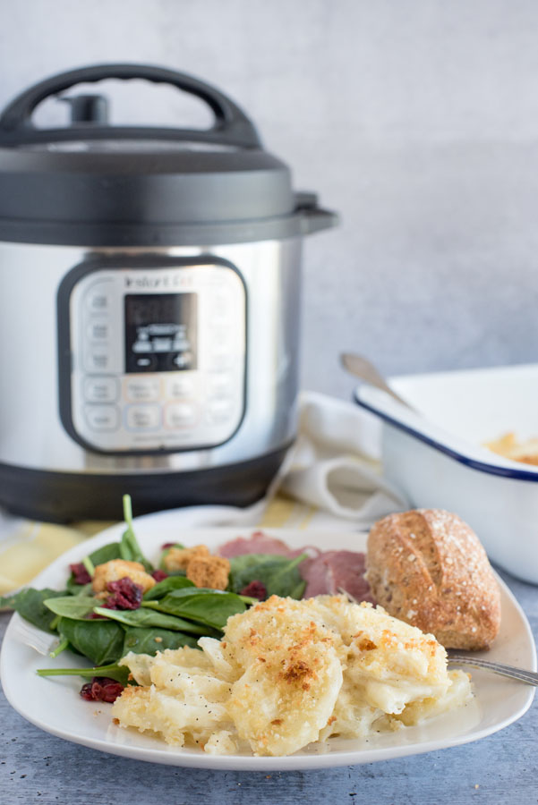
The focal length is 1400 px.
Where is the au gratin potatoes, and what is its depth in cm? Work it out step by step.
Location: (290, 679)
Opposite edges: (115, 700), (465, 673)
Span in pixels = sqrt((465 - 115)**2 + (700 - 673)**2) = 351 px
Real span ~ 15.7 cm
Depth = focal length * real span / span in pixels = 1400 * 15.7 / 351 = 62.6 cm
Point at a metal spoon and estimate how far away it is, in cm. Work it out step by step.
Location: (369, 374)
Opposite edges: (342, 353), (413, 409)
Span in pixels = sqrt((413 - 342)**2 + (409 - 353)**2) = 90 px
Real span ~ 6.2 cm
Depth = focal length * real span / span in pixels = 1400 * 6.2 / 90 = 96.4 cm
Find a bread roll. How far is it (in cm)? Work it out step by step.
Location: (434, 577)
Opposite edges: (380, 520), (493, 639)
Span in pixels = sqrt((493 - 380)**2 + (639 - 520)**2) = 164 px
Real span ~ 8.3 cm
Depth = focal length * real span / span in pixels = 1400 * 8.3 / 164 = 70.9 cm
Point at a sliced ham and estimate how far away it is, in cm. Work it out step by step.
Location: (311, 567)
Opposite edges: (227, 542), (367, 583)
Span in pixels = sqrt((367 - 227)**2 + (583 - 542)**2) = 146 px
Real span ~ 7.9 cm
Depth = focal length * real span / span in pixels = 1400 * 7.9 / 146 = 75.8 cm
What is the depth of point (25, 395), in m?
0.85
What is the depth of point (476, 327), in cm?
125.3
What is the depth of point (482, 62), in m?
1.18
